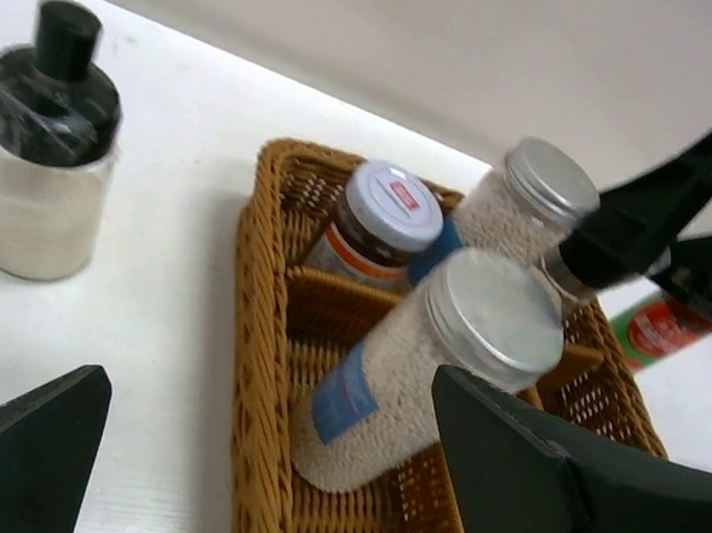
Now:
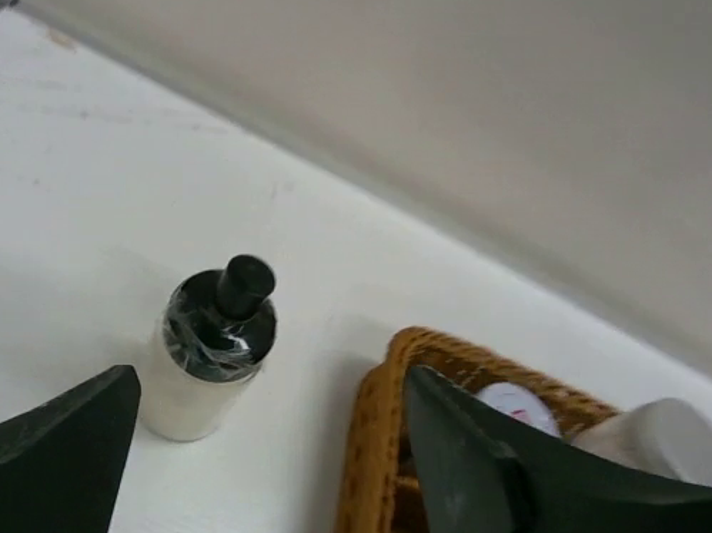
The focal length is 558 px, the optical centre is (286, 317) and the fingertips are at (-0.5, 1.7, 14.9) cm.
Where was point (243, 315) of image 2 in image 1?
[72, 73]
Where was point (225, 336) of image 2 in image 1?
[57, 104]
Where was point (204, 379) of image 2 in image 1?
[45, 164]
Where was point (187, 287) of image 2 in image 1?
[1, 62]
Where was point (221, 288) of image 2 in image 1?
[39, 41]
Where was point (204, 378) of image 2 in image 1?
[44, 162]
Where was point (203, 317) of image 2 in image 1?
[26, 86]
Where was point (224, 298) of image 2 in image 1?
[46, 53]
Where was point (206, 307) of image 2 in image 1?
[28, 74]
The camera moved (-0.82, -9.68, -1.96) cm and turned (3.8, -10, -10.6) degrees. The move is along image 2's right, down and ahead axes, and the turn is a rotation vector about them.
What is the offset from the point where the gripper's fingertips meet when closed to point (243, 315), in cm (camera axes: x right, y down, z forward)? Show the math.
Match in image 1: (72, 73)
Lens distortion: small
Corrected for the turn = (72, 73) rotated by (-3.8, 10, 10.6) degrees = (222, 101)
Parallax in y = 101 - 315 = -214 px
Pixels from centre = 101 - 317 = -216 px
Depth = (focal length × move down - pixels from centre × move ahead) / parallax = (558 × (-9.68) - (-216) × (-1.96)) / (-214) = (-5401.44 - 423.36) / (-214) = -5824.8 / (-214) = 27.2 cm
Right of the camera = (x - centre x) × depth / focal length = (243 - 286) × 27.2 / 558 = -2.1 cm
Down from the camera = (y - centre y) × depth / focal length = (315 - 317) × 27.2 / 558 = -0.1 cm
From the fingertips = (right, down, depth) - fingertips = (-2.1, -0.1, 27.2) - (-0.5, 1.7, 14.9) = (-1.6, -1.8, 12.3) cm
Between the fingers? no
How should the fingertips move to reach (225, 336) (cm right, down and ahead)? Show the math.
Match in image 1: (57, 104)
Lens distortion: small
Corrected for the turn = (57, 104) rotated by (-3.8, 10, 10.6) degrees = (204, 127)
Parallax in y = 127 - 336 = -209 px
Pixels from centre = 127 - 317 = -190 px
Depth = (focal length × move down - pixels from centre × move ahead) / parallax = (558 × (-9.68) - (-190) × (-1.96)) / (-209) = (-5401.44 - 372.4) / (-209) = -5773.84 / (-209) = 27.6 cm
Right of the camera = (x - centre x) × depth / focal length = (225 - 286) × 27.6 / 558 = -3.0 cm
Down from the camera = (y - centre y) × depth / focal length = (336 - 317) × 27.6 / 558 = 0.9 cm
From the fingertips = (right, down, depth) - fingertips = (-3.0, 0.9, 27.6) - (-0.5, 1.7, 14.9) = (-2.5, -0.8, 12.7) cm
Between the fingers? no
